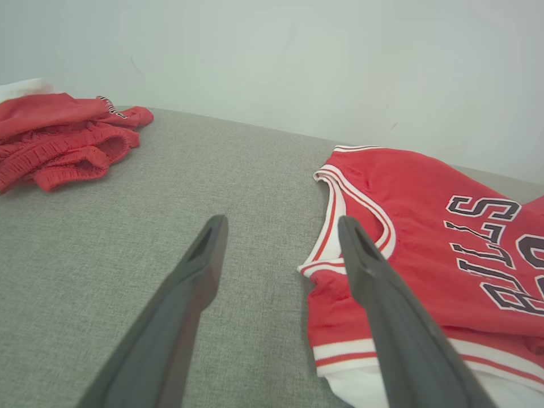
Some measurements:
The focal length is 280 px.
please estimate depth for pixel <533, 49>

52.8 centimetres

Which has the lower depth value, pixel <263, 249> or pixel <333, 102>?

pixel <263, 249>

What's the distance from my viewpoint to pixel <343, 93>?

59.6 centimetres

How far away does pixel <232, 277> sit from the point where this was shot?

19.9 centimetres

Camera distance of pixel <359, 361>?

15.0 centimetres

